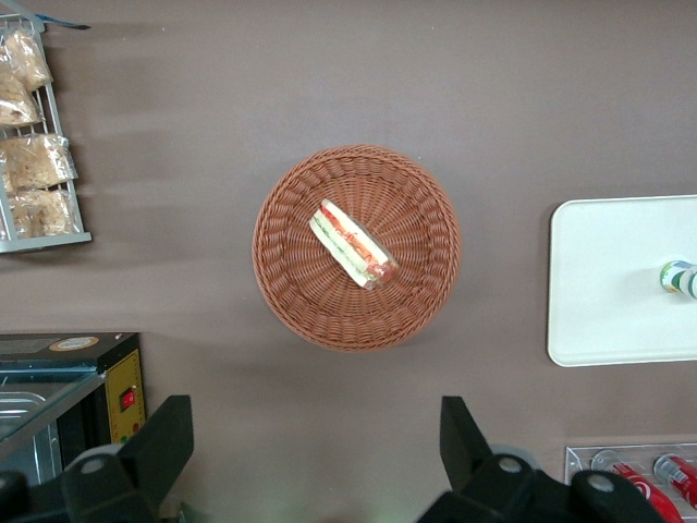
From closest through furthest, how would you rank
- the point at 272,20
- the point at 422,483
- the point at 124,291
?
the point at 272,20
the point at 124,291
the point at 422,483

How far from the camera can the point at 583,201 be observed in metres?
0.615

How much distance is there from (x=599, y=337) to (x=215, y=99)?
67.2 centimetres

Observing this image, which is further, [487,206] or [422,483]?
[422,483]

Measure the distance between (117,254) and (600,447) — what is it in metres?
0.814

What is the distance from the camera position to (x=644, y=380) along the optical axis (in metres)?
0.666

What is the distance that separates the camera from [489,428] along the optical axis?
0.691m

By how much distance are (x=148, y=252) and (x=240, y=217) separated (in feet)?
0.479

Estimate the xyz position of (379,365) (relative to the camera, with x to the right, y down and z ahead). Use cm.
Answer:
(4.3, 15.2, 65.2)

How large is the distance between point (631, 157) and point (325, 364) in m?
0.546

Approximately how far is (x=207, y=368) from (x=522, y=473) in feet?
2.043

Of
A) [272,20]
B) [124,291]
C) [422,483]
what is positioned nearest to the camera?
[272,20]

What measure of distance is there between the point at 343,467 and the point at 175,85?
24.66 inches

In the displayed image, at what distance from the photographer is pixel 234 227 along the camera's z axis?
0.619 metres

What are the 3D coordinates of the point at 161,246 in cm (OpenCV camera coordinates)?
(-28.0, -3.0, 62.0)

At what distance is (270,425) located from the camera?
66.4 centimetres

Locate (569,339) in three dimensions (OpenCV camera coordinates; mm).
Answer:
(337, 112, 651)

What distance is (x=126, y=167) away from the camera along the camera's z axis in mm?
599

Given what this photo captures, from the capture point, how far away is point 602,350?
2.142ft

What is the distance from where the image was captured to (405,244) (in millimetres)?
610

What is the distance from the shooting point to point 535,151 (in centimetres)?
60.8

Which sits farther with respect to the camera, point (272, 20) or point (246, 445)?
point (246, 445)

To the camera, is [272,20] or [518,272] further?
[518,272]
